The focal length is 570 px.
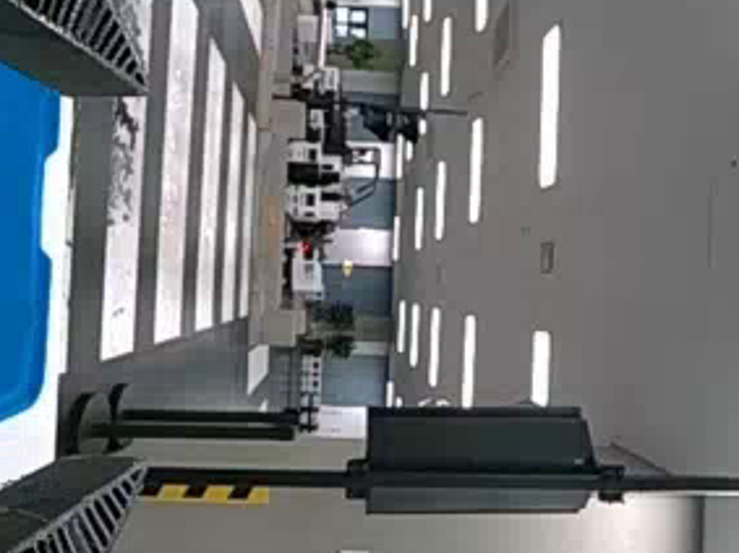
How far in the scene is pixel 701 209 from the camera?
2533 millimetres

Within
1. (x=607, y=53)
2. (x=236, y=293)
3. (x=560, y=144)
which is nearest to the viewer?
(x=607, y=53)

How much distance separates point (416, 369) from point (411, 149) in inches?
149.61

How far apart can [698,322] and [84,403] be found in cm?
264.8

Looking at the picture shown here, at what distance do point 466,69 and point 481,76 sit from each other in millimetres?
722

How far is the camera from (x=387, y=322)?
384.64 inches

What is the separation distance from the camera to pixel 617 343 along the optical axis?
126.70 inches

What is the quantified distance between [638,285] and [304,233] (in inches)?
241.14

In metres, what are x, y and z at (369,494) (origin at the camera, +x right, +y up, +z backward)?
(0.000, -0.641, -1.659)

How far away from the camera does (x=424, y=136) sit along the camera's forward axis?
892.6 cm

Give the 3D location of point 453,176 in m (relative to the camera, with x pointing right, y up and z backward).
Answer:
(1.080, 1.303, -7.325)

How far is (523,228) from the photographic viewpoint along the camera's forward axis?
4877 millimetres

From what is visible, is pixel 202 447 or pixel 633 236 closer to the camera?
pixel 202 447

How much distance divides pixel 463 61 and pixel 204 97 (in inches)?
164.78

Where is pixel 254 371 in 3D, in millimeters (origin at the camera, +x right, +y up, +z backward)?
(-1279, -1063, -6296)

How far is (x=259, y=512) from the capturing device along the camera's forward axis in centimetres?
229.3

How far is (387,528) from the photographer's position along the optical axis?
231.6 cm

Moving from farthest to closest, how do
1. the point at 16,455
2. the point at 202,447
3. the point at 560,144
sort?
1. the point at 560,144
2. the point at 202,447
3. the point at 16,455

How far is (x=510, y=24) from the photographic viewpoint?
214.77 inches

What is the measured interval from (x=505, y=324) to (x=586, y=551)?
9.842 ft

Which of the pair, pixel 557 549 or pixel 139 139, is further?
pixel 139 139

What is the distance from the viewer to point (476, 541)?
232.8 cm

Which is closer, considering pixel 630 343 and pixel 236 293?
pixel 630 343
